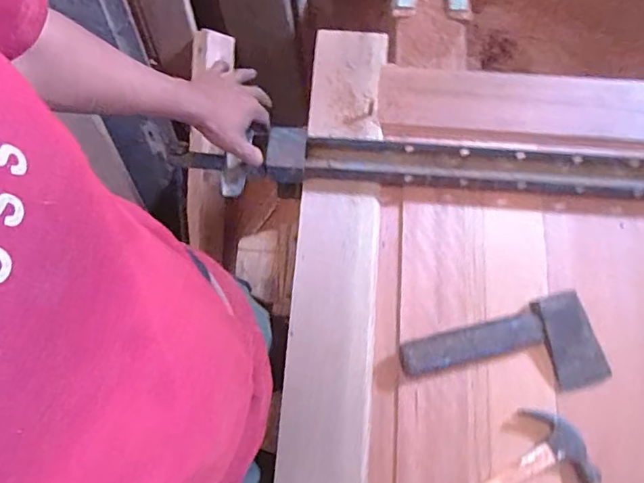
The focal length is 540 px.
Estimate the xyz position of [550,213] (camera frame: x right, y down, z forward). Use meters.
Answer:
(0.322, -0.040, 0.760)

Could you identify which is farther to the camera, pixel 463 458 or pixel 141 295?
pixel 463 458

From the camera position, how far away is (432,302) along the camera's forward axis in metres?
0.72

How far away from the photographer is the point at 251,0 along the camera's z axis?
122.2 centimetres

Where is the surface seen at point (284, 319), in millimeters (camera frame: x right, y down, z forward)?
(-52, 108, 746)

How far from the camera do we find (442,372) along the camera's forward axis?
68.5cm

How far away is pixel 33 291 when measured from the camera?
21.5 cm

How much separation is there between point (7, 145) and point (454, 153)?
0.66 m

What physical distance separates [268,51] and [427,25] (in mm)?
458

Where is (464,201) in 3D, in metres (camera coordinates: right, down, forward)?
(0.203, -0.056, 0.770)

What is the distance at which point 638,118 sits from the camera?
2.668ft

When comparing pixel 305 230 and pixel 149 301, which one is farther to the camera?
pixel 305 230

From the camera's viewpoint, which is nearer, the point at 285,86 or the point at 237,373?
the point at 237,373

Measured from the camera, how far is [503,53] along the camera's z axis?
1149 mm

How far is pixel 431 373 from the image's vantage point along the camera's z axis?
684 mm

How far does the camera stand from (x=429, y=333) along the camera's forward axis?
0.70 m

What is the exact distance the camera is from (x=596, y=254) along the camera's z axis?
74.3 centimetres

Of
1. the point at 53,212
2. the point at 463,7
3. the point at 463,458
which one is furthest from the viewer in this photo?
the point at 463,7

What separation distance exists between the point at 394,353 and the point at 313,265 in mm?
156

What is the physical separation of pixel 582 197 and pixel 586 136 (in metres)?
0.10

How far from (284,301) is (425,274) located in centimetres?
19.8

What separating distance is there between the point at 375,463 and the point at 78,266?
50.7 cm

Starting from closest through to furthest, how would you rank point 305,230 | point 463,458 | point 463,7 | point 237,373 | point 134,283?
point 134,283, point 237,373, point 463,458, point 305,230, point 463,7
